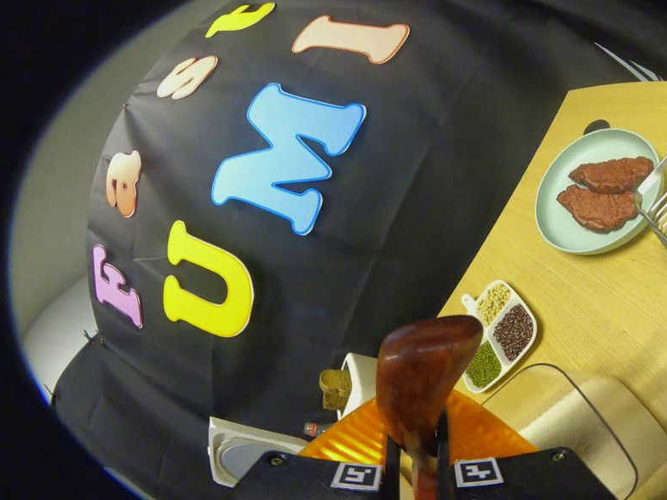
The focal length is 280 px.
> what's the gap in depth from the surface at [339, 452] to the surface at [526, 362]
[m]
0.170 m
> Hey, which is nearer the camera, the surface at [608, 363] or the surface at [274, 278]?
The surface at [608, 363]
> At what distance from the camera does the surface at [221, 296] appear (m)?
0.702 m
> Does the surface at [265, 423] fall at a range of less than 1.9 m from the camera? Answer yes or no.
Yes
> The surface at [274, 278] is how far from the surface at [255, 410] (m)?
0.576 m
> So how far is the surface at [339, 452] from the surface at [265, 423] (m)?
0.977 m
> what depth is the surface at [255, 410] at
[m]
0.785 m
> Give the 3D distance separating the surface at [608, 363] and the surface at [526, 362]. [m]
0.120 m
